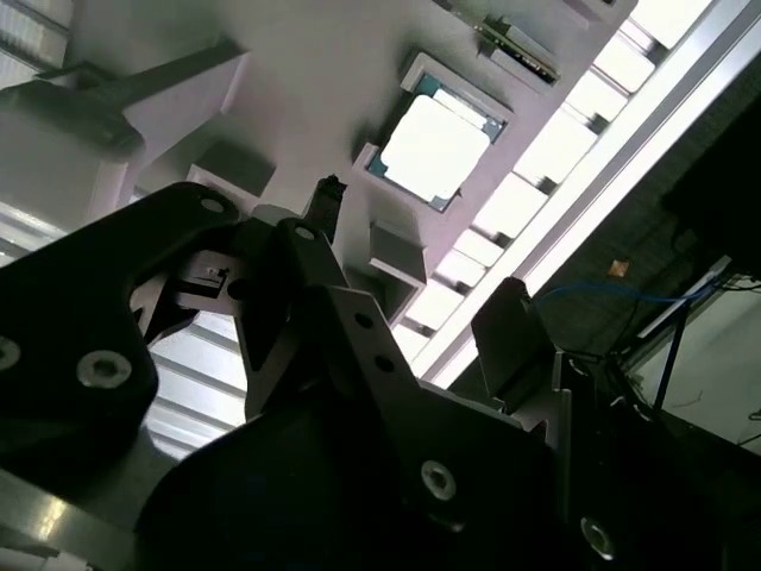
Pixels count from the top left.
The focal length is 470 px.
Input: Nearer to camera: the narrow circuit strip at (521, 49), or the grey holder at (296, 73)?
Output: The narrow circuit strip.
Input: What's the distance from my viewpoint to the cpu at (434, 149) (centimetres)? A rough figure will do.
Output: About 23 centimetres.
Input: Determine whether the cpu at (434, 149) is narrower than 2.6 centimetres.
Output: No.
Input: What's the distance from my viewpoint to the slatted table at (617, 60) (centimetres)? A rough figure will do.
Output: About 23 centimetres.
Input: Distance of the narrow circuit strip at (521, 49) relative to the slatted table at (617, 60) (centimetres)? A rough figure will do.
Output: About 7 centimetres.
